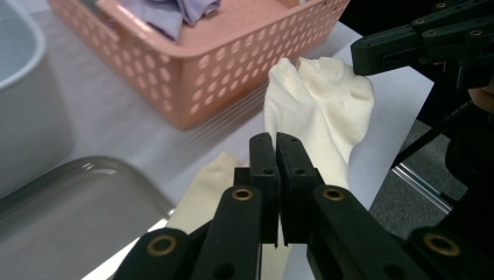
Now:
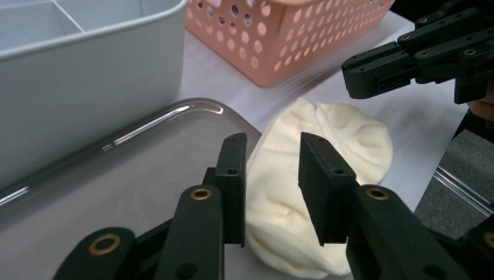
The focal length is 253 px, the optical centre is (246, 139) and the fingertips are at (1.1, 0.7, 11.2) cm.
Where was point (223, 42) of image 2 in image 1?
[133, 78]
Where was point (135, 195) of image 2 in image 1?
out of view
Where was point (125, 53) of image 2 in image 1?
out of view
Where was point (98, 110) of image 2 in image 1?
out of view
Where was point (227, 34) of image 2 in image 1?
[135, 71]
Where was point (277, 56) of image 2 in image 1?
[190, 101]
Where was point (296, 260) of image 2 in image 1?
out of view
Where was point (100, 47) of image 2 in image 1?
out of view
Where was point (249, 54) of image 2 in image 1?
[160, 96]
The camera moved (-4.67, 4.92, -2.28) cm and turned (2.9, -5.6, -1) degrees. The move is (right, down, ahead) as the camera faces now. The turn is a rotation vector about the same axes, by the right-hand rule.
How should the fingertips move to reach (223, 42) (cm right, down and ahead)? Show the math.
Match in image 1: (133, 78)
Lens distortion: small
With the camera's turn undone = (133, 78) rotated by (-2.9, 5.6, 1) degrees = (163, 92)
Shift in x = 163 − 223 = -60 px
Pixels from centre = 163 − 246 = -83 px
Depth = (focal length × move right − pixels from centre × move ahead) ÷ shift = (253 × (-4.67) − (-83) × (-2.28)) ÷ (-60) = (-1181.51 − 189.24) ÷ (-60) = -1370.75 ÷ (-60) = 22.8 cm
Right of the camera = (x − centre x) × depth ÷ focal length = (223 − 246) × 22.8 ÷ 253 = -2.1 cm
Down from the camera = (y − centre y) × depth ÷ focal length = (42 − 139) × 22.8 ÷ 253 = -8.7 cm
Offset = (right, down, depth) − fingertips = (-2.1, -8.7, 22.8) − (1.1, 0.7, 11.2) = (-3.2, -9.4, 11.6) cm
Between the fingers? no
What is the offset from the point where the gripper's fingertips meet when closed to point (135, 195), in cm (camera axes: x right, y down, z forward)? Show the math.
Match in image 1: out of view, so can't triangulate
Estimated depth ≈ 14.7 cm
Right of the camera = (x − centre x) × depth ÷ focal length = (135 − 246) × 14.7 ÷ 253 = -6.4 cm
Down from the camera = (y − centre y) × depth ÷ focal length = (195 − 139) × 14.7 ÷ 253 = 3.3 cm
Offset = (right, down, depth) − fingertips = (-6.4, 3.3, 14.7) − (1.1, 0.7, 11.2) = (-7.5, 2.6, 3.5) cm
Between the fingers? no
